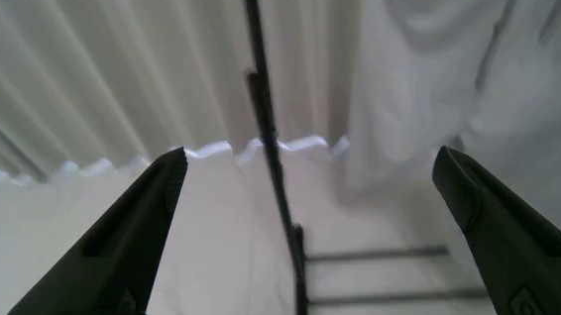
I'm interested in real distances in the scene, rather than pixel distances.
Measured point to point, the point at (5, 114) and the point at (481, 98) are 1556 millimetres apart.
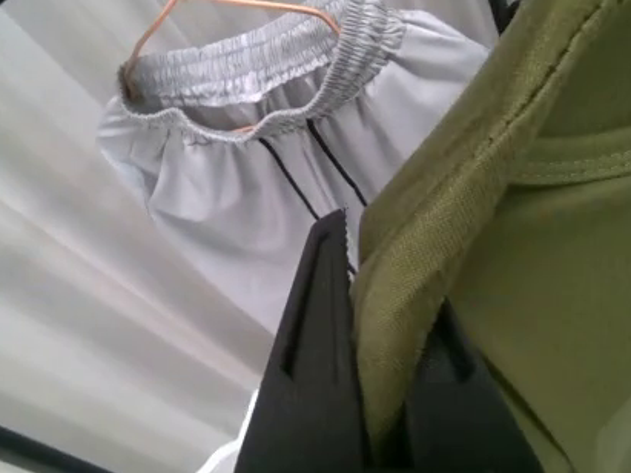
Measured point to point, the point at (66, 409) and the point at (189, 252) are 706 millimetres apart.
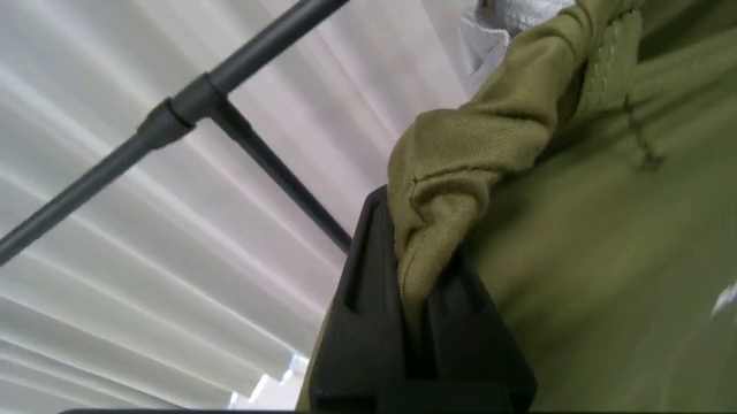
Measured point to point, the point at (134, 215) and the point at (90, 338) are 511 millimetres apart.
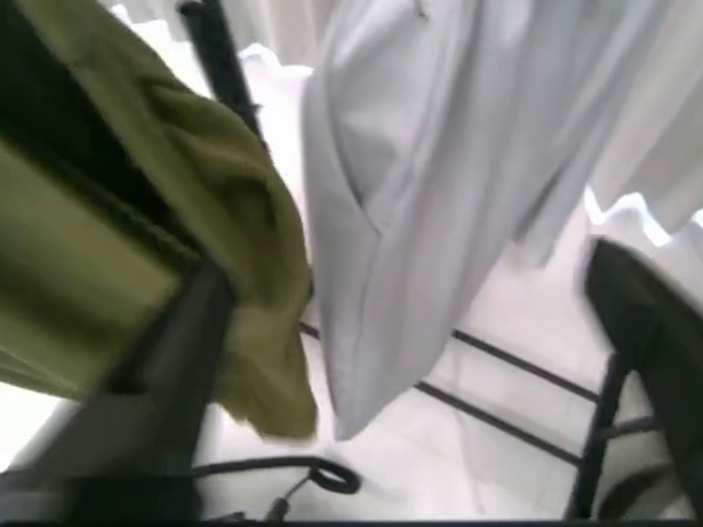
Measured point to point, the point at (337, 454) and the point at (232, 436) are 227 millimetres apart.
